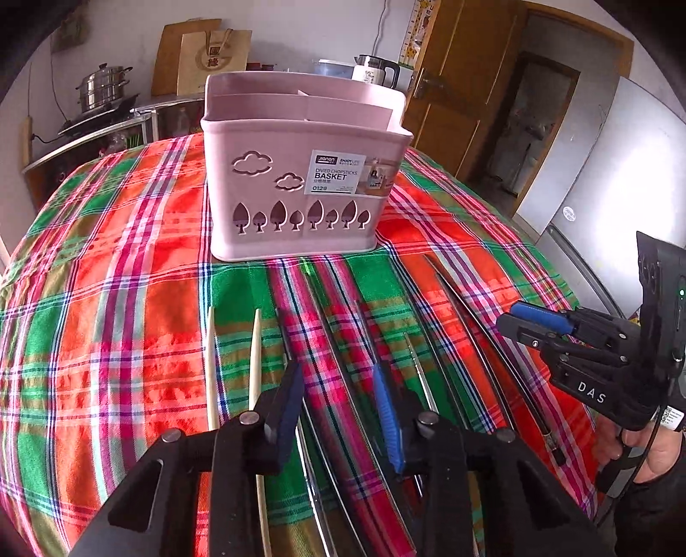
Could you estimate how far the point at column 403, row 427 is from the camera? 7 centimeters.
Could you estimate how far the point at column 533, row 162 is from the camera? 258 centimeters.
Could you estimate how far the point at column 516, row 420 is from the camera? 15 centimeters.
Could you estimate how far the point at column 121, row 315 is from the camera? 14 centimeters.
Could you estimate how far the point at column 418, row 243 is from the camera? 25 centimeters.
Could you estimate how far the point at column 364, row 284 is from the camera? 20 centimeters.
